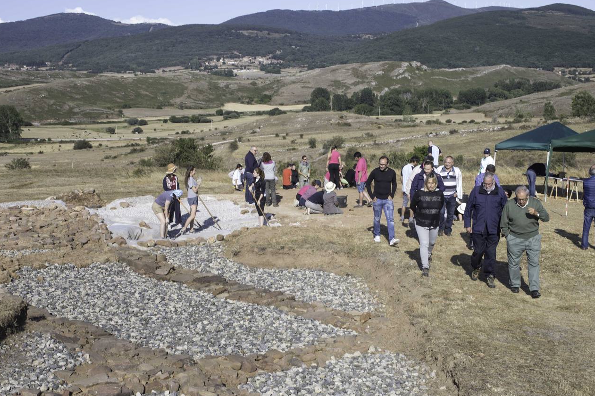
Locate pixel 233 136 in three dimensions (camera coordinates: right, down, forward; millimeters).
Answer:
(-7572, -7376, 70934)

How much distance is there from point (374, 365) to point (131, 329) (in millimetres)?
4075

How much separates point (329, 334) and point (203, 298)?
2995 mm

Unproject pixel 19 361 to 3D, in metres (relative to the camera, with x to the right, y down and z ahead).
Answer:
(-3.78, 2.22, 8.09)

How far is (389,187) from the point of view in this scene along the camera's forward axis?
1306 centimetres

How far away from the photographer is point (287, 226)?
1661 centimetres

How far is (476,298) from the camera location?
10.6m

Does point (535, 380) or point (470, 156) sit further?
point (470, 156)

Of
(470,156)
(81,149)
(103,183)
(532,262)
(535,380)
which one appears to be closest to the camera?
(535,380)

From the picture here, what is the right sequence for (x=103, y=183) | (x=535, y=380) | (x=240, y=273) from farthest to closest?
1. (x=103, y=183)
2. (x=240, y=273)
3. (x=535, y=380)

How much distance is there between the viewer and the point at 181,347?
9.12 m

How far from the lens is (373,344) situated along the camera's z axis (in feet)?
30.3

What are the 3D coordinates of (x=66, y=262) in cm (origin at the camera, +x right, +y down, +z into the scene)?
(-527, 147, 1361)

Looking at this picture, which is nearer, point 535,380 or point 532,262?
point 535,380

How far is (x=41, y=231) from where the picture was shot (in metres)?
16.1

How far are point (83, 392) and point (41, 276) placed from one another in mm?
5710

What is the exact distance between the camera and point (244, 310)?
425 inches

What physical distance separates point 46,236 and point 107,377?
909cm

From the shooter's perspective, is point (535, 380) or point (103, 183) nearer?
point (535, 380)

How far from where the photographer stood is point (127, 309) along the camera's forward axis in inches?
423

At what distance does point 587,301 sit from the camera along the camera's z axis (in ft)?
34.0

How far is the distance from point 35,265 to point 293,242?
599cm

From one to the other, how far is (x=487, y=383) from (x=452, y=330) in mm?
1856
